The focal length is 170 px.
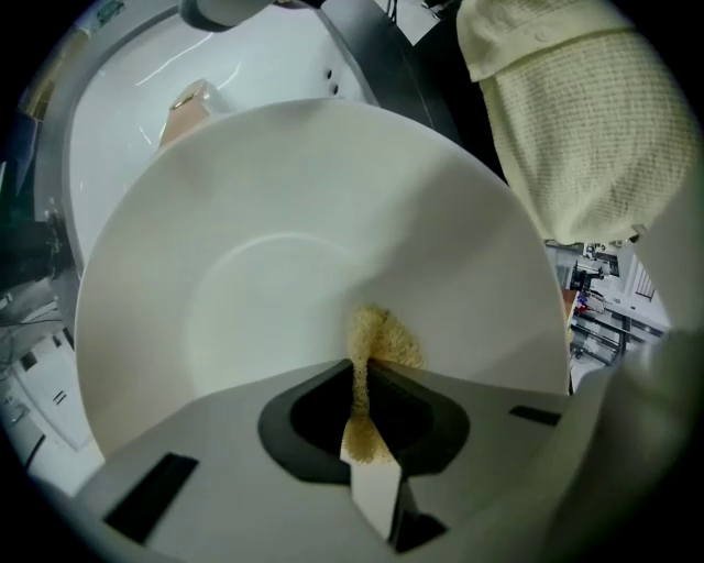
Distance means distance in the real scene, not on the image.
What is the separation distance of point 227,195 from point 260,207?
0.095 ft

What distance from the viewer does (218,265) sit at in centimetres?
11.6

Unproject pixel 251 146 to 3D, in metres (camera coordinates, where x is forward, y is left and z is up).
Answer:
(0.089, 0.075, 0.097)

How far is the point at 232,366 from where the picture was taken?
4.33 inches

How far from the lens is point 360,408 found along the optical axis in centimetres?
9.0

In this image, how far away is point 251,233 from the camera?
0.380 ft

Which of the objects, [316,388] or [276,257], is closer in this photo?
[316,388]

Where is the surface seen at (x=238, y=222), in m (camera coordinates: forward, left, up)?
(0.112, 0.093, 0.046)

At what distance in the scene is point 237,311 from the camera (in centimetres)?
11.9

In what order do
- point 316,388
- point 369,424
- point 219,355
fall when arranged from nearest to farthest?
point 316,388 → point 369,424 → point 219,355

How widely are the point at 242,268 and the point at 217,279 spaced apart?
1.08 inches

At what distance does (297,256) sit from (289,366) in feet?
0.291

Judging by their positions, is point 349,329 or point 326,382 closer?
point 326,382

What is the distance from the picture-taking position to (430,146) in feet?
0.324

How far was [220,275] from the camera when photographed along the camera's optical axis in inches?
4.62

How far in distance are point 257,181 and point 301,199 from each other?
3.8 centimetres

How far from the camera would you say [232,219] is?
0.109 m

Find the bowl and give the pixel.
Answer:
[276,297]

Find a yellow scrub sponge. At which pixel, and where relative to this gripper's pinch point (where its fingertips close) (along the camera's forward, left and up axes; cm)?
(383, 335), offset (0.8, -1.2, 1.3)
